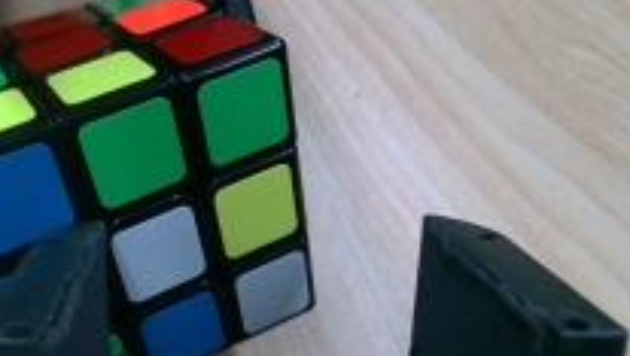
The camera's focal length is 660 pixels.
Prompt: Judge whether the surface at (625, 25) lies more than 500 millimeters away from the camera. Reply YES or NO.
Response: NO

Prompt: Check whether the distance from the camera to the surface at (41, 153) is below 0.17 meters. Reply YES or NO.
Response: YES

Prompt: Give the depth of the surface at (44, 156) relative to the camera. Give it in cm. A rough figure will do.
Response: 9 centimeters

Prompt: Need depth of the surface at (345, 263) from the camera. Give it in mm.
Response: 173 millimeters

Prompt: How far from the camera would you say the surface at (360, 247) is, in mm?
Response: 176 millimeters

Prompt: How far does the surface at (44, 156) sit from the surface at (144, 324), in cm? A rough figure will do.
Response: 4 centimeters

